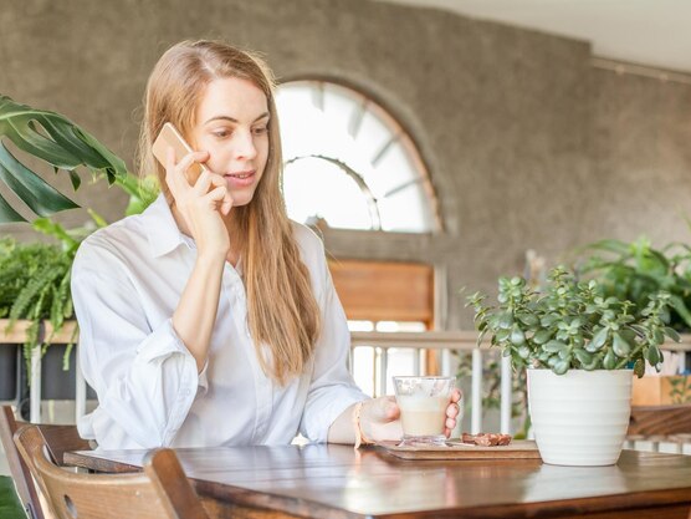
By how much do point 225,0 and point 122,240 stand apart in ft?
22.2

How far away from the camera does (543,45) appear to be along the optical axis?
10.3 metres

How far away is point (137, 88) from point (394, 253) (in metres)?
2.58

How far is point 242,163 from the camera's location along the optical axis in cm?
201

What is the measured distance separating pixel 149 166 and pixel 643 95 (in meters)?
10.0

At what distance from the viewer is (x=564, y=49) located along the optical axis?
10.4 meters

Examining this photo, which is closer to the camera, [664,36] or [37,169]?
[37,169]

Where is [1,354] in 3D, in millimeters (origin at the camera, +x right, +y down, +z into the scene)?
(-891, 245, 3020)

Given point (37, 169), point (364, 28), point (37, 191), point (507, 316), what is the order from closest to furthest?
point (507, 316) → point (37, 191) → point (37, 169) → point (364, 28)

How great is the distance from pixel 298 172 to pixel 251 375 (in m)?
6.99

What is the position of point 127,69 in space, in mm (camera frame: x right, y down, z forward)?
(-1498, -1306, 8002)

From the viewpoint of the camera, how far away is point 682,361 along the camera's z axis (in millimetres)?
4186

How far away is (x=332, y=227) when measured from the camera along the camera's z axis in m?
9.11

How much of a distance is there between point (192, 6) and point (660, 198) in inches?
215

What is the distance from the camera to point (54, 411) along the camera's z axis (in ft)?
10.4

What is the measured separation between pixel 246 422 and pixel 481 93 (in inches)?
323

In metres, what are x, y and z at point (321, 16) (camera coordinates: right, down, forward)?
(-0.19, -1.87, 8.97)

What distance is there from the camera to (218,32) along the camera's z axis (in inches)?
332

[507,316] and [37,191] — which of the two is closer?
[507,316]

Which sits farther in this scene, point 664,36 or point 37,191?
point 664,36

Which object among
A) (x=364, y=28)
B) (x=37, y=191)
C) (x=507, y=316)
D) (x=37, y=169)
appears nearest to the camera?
(x=507, y=316)

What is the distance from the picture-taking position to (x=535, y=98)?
33.6ft

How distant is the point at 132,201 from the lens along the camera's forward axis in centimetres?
372
